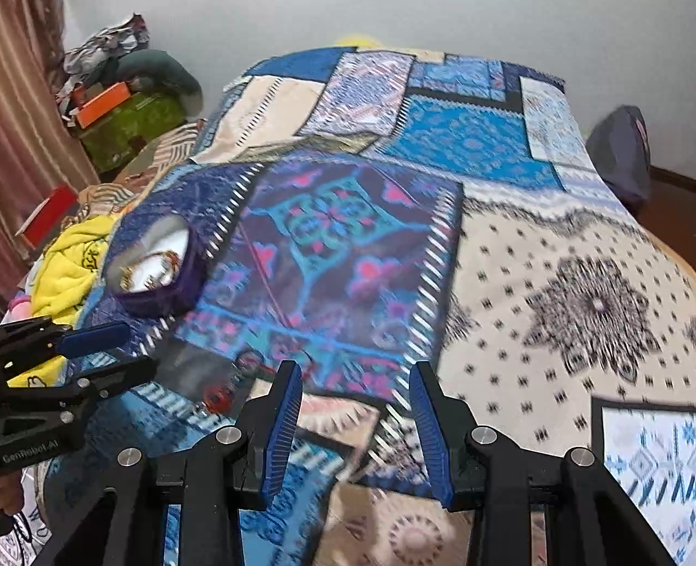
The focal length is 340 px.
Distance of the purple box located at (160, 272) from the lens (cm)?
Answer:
26.0 cm.
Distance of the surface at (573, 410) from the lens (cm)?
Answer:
12.7 cm.
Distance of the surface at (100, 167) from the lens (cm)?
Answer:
142.2 cm.
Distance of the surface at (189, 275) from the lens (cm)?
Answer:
25.4 cm.
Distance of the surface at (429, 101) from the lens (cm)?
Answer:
54.4 cm.
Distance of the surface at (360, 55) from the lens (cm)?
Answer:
65.0 cm.
